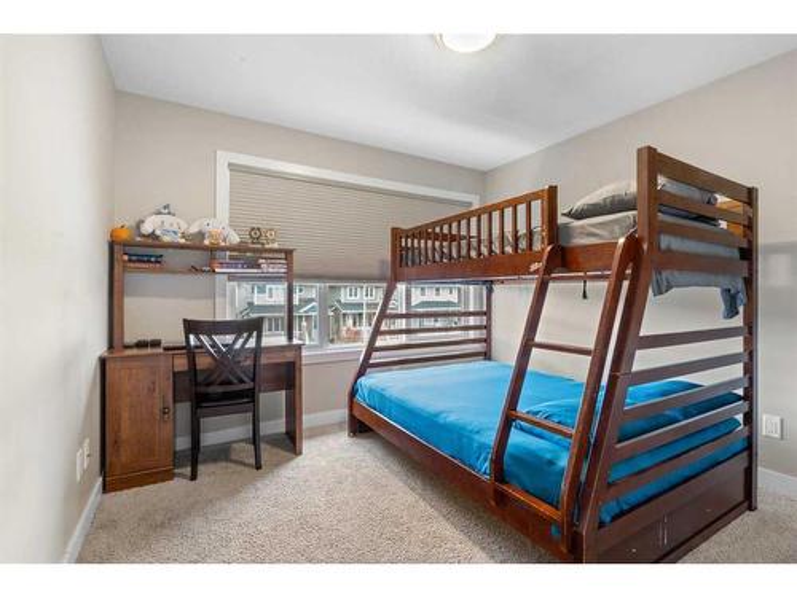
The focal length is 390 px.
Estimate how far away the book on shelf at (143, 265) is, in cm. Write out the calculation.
Opposite edges: (124, 265), (163, 267)
Physical size ~ 26.6 cm
Size in pixels = sqrt((163 - 124)**2 + (267 - 265)**2) = 39 px
Distance = focal length * physical size / size in pixels = 390 * 26.6 / 39 = 266.0 cm
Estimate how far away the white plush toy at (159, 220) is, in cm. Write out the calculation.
Opposite edges: (137, 225), (188, 225)
Physical size ~ 35.5 cm
Size in pixels = 188 - 137 = 51 px
Distance = focal length * physical size / size in pixels = 390 * 35.5 / 51 = 271.5 cm
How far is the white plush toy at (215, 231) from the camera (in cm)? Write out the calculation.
Opposite edges: (185, 234), (237, 234)
Physical size ~ 38.2 cm
Size in pixels = 237 - 185 = 52 px
Distance = focal length * physical size / size in pixels = 390 * 38.2 / 52 = 286.5 cm
